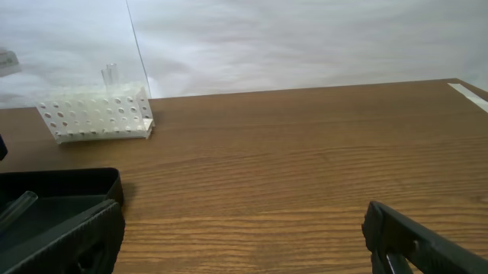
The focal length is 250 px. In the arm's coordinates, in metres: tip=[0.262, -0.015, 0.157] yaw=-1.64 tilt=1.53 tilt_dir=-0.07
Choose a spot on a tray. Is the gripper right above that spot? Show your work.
Tray: pixel (62, 186)
Where the gripper would land: below the image
Offset right in the image: about -0.263 m
Offset up in the image: about 0.186 m
Image right, in the arm's axes = (cos(yaw), sin(yaw)) = (cos(-1.64), sin(-1.64)) = (-0.069, -0.998)
Image up, in the arm's axes = (-sin(yaw), cos(yaw)) = (0.998, -0.069)
Move = offset right * image right + offset up * image up = -0.263 * (-0.069, -0.998) + 0.186 * (0.998, -0.069) = (0.204, 0.250) m
Target = tip + move = (0.262, -0.015) + (0.204, 0.250) = (0.466, 0.235) m
Distance to move = sqrt(0.204^2 + 0.250^2) = 0.323 m
Lined up (within 0.02 m)? 0.323 >= 0.02, so no
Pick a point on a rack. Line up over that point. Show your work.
Rack: pixel (96, 115)
Where the gripper would land: below the image
Offset right in the image: about -0.277 m
Offset up in the image: about 0.331 m
Image right, in the arm's axes = (cos(yaw), sin(yaw)) = (cos(-1.64), sin(-1.64)) = (-0.069, -0.998)
Image up, in the arm's axes = (-sin(yaw), cos(yaw)) = (0.998, -0.069)
Move = offset right * image right + offset up * image up = -0.277 * (-0.069, -0.998) + 0.331 * (0.998, -0.069) = (0.349, 0.254) m
Target = tip + move = (0.262, -0.015) + (0.349, 0.254) = (0.611, 0.239) m
Distance to move = sqrt(0.349^2 + 0.254^2) = 0.432 m
Lined up already (within 0.02 m)? 0.432 >= 0.02, so no
